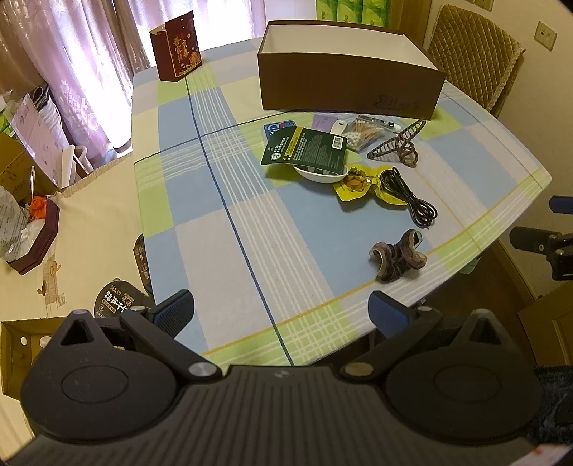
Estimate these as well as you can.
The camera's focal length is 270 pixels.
<question>From where the camera sits, does the spot at (338, 242) lie nearer than the spot at (249, 72)? (Y/N)</question>
<answer>Y</answer>
<question>What's the camera depth reading for the spot at (340, 55)? Roughly is fine. Answer in a sentence.</question>
<answer>From the lens, the spot at (340, 55) is about 37 centimetres away.</answer>
<question>From where this photo was taken, how far away is the spot at (410, 89)? Roughly is fine. Tell me briefly.</question>
<answer>The spot at (410, 89) is at a depth of 40 centimetres.</answer>
<question>When you look at this picture and think about how far things are from the camera, which would you say is nearer, the spot at (108, 194) or the spot at (379, 229)? Answer in a sentence.</question>
<answer>Looking at the spot at (108, 194) and the spot at (379, 229), what sits nearer the lens is the spot at (379, 229).</answer>
<question>what depth is the spot at (255, 276) at
Roughly is fine. Answer in a sentence.</question>
<answer>In this image, the depth of the spot at (255, 276) is roughly 30 centimetres.</answer>
<question>what's the real distance the spot at (410, 89) to the spot at (379, 229)
Roughly is fine. Answer in a sentence.</question>
<answer>The distance of the spot at (410, 89) from the spot at (379, 229) is about 29 centimetres.</answer>
